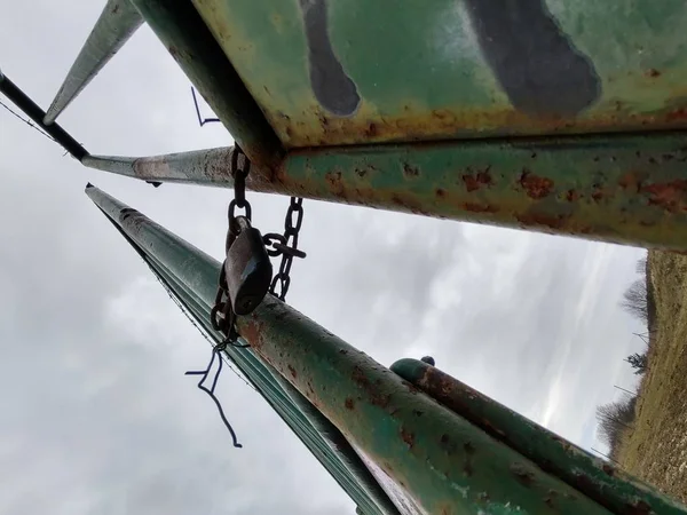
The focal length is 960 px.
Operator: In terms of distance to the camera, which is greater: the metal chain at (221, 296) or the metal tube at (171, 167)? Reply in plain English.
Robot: It would be the metal tube.
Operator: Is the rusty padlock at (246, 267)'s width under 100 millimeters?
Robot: Yes
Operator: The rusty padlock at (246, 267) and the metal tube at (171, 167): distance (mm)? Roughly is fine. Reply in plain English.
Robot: Roughly 470 millimeters.
